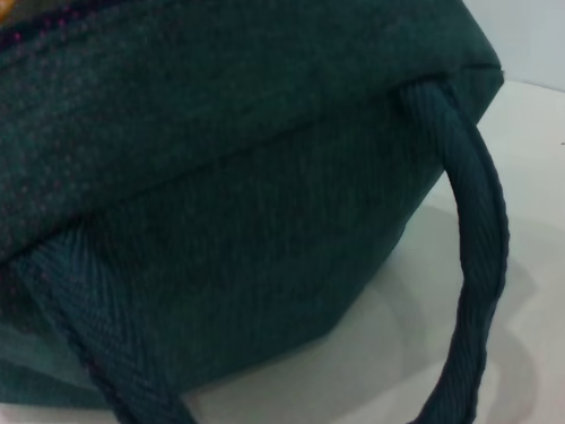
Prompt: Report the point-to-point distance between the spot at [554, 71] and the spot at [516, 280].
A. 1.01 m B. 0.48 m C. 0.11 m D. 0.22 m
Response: D

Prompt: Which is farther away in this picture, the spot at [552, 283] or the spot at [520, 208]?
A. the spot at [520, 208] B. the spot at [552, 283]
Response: A

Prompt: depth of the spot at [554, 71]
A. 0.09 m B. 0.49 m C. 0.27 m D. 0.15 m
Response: B

